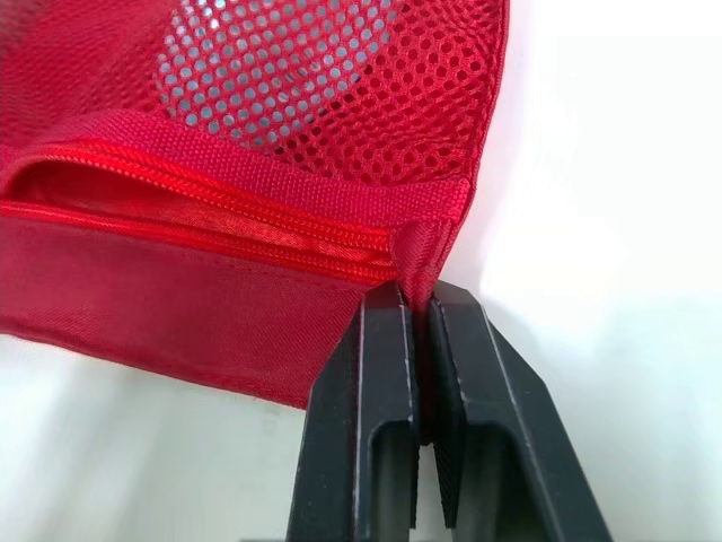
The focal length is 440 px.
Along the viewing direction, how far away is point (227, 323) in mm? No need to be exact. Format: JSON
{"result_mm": 102}

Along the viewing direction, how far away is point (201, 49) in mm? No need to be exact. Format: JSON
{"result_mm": 122}

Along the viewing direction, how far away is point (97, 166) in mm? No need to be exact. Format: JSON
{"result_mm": 98}

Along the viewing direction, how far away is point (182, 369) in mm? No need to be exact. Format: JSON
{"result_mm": 100}

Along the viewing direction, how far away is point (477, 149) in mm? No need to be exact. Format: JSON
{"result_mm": 103}

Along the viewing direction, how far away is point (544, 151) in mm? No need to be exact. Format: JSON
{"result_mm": 111}

